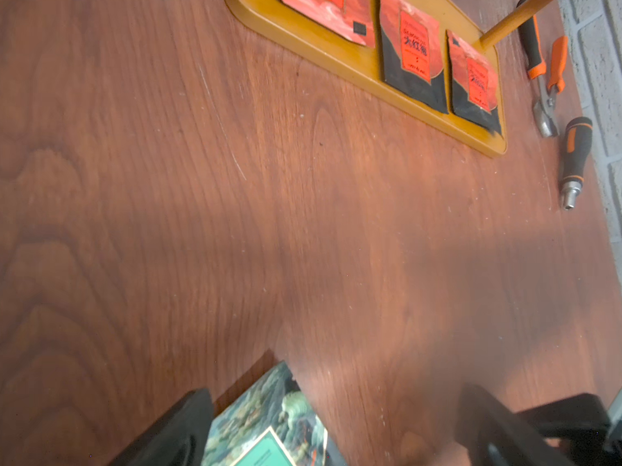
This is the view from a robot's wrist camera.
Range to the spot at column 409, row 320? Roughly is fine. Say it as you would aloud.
One hundred ninety-three millimetres.
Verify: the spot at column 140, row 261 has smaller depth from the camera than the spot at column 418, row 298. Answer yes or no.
Yes.
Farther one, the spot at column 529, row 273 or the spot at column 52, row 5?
The spot at column 529, row 273.
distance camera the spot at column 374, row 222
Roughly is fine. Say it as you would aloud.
One hundred ninety-three millimetres.
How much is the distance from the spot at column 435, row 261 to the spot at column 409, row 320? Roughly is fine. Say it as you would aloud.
Fifty-four millimetres.
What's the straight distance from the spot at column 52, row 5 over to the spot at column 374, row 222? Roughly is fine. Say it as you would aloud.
One hundred eighty-five millimetres.
